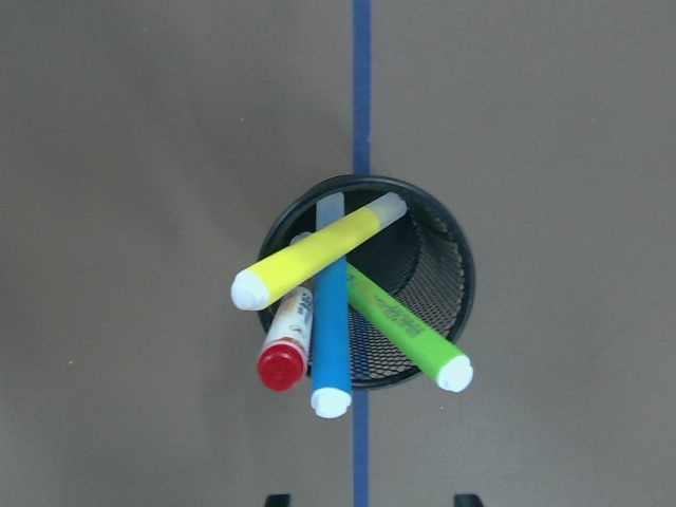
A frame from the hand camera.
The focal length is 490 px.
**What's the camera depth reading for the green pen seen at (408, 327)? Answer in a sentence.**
Measured from the camera, the green pen seen at (408, 327) is 8.0 inches away.

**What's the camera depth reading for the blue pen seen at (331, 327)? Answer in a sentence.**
Measured from the camera, the blue pen seen at (331, 327) is 7.9 inches away.

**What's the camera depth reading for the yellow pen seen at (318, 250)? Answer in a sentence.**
Measured from the camera, the yellow pen seen at (318, 250) is 8.0 inches away.

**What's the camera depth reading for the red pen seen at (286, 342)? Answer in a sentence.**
Measured from the camera, the red pen seen at (286, 342) is 6.2 inches away.

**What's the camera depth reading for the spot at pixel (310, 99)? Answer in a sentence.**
Measured from the camera, the spot at pixel (310, 99) is 10.8 inches away.

